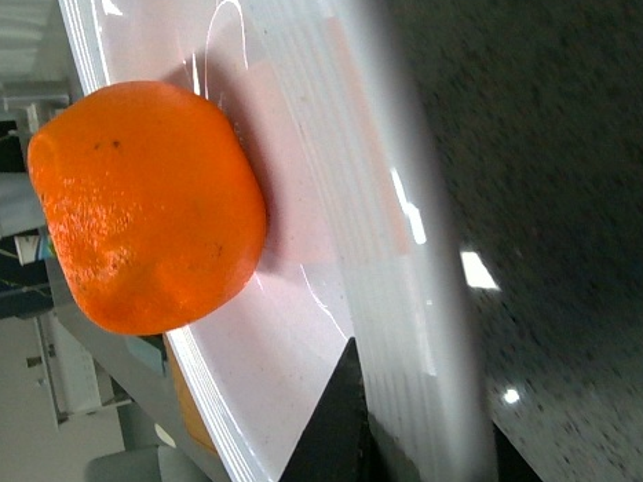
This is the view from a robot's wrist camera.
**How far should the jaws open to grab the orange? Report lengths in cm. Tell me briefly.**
I'd estimate 5.5 cm.

